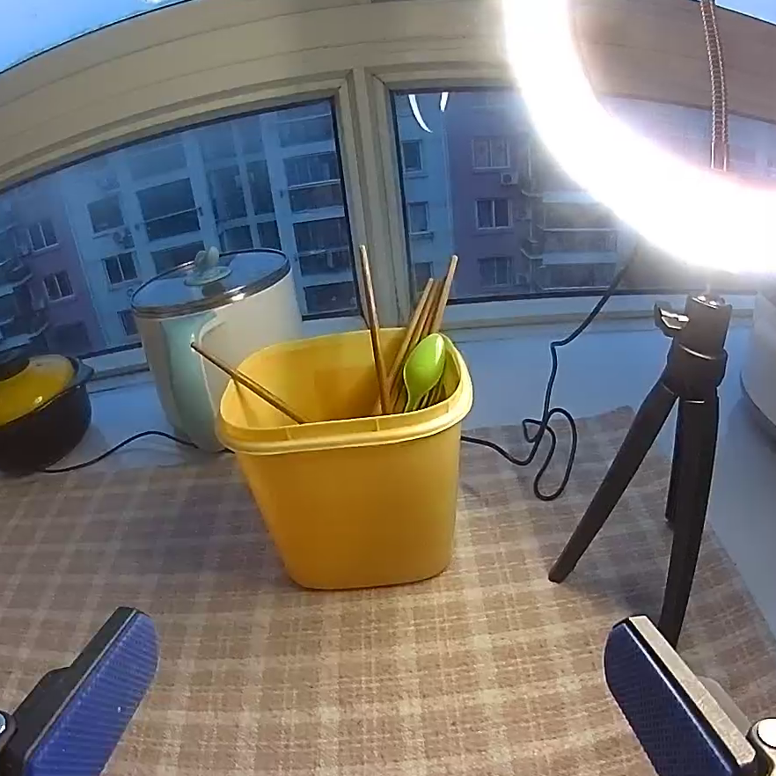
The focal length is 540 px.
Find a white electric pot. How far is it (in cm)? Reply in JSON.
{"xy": [228, 302], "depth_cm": 45.3}
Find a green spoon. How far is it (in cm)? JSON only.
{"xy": [423, 369], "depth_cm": 33.3}
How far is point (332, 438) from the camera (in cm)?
27.3
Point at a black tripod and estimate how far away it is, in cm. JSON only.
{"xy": [691, 377], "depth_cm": 23.6}
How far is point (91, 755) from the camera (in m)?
0.070
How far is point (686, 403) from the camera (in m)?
0.242
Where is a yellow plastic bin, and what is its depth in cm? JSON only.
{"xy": [355, 493], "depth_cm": 30.2}
